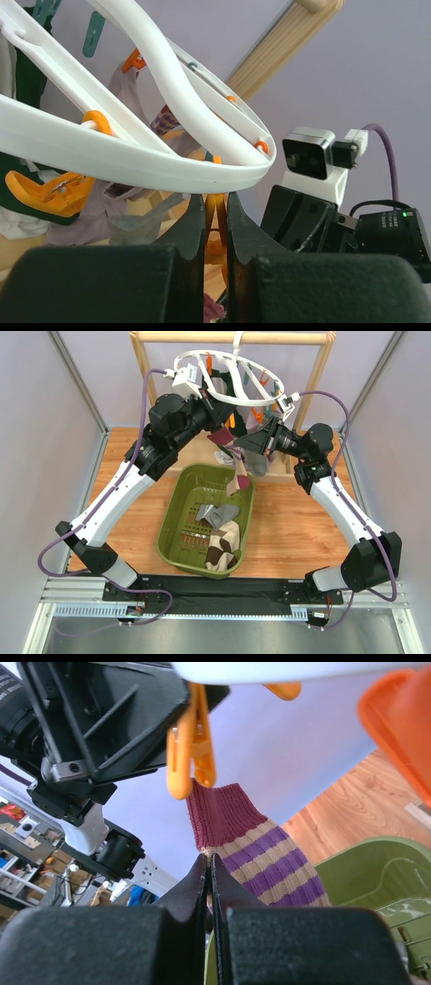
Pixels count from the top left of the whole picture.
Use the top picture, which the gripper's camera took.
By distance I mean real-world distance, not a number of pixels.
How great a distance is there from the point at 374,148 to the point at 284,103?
0.862ft

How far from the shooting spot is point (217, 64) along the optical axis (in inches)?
29.80

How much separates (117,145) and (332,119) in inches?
26.43

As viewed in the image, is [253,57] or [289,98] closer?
[253,57]

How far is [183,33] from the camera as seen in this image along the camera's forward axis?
598mm

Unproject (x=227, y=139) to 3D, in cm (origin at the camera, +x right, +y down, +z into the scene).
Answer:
(0.5, -1.4, 16.3)

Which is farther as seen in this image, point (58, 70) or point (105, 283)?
point (58, 70)

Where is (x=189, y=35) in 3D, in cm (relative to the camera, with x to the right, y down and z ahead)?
(-7.3, -30.1, 61.3)

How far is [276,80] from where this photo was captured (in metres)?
0.76

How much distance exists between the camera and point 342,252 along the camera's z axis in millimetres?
33

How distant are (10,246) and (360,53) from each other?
815 millimetres

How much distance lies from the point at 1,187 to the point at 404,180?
765 mm

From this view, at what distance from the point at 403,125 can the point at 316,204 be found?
19.04 inches

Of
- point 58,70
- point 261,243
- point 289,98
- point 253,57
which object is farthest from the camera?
point 289,98

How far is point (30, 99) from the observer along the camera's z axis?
0.38m

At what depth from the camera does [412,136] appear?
1.834 feet

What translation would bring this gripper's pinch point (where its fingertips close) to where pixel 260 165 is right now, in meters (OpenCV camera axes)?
(0.024, -0.019, 0.004)

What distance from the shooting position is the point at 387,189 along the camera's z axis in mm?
601

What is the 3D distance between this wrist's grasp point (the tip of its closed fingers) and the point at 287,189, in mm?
119

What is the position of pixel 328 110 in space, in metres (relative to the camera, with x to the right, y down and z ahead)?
(0.278, -0.137, 0.672)

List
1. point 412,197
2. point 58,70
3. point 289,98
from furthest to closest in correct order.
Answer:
point 289,98
point 412,197
point 58,70

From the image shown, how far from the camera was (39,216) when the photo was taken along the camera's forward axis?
1.505 feet

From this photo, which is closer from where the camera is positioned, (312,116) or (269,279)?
(269,279)

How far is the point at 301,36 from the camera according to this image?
0.36 meters

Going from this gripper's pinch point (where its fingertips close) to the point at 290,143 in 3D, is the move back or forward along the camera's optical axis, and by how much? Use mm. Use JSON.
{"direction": "forward", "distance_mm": 95}

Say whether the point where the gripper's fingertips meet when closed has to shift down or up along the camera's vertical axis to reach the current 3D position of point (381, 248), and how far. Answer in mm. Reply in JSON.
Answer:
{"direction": "down", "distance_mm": 62}

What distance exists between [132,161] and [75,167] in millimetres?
18
